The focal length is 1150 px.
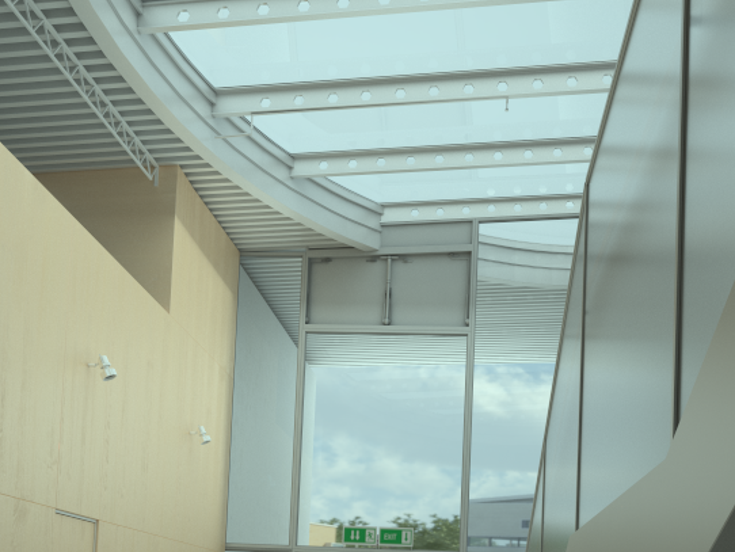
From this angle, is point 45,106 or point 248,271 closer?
point 45,106

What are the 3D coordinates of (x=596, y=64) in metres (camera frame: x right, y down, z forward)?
(1.97, -1.76, 10.69)

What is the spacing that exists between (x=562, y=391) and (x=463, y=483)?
9.37m

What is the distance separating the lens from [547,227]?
45.7ft

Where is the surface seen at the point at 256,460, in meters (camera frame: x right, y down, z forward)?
(-1.30, 2.15, 13.44)

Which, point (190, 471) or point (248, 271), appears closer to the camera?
point (190, 471)

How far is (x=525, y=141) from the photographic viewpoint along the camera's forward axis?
12.3 metres

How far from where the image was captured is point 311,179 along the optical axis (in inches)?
510

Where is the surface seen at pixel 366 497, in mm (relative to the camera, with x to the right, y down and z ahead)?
(-5, 2539, 13203)

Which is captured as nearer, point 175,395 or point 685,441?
point 685,441

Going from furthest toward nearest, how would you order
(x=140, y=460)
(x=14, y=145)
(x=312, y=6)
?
(x=14, y=145) > (x=140, y=460) > (x=312, y=6)

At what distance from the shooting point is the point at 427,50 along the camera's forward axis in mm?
10346

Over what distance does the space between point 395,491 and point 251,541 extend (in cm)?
179

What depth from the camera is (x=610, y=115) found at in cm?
288

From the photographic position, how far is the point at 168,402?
1080 cm

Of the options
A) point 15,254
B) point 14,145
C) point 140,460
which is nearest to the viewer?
point 15,254

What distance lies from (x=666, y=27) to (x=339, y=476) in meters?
11.6

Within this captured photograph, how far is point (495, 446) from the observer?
43.5ft

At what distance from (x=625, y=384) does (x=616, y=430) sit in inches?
5.8

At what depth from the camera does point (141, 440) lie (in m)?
9.88

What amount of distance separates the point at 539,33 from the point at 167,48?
3015 millimetres

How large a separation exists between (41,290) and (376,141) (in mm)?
5258

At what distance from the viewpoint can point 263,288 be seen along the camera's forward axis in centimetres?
1404
